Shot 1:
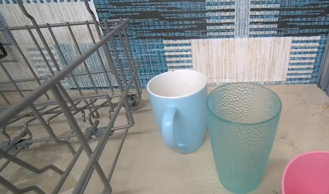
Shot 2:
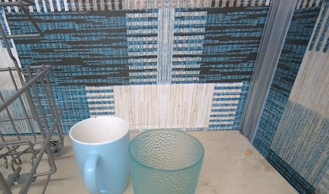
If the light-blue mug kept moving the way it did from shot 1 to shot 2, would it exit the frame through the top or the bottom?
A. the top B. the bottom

B. the bottom

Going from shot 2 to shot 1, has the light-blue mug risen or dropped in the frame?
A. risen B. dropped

A. risen

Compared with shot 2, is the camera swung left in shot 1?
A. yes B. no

A. yes

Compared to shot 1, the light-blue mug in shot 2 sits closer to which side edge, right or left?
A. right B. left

B. left

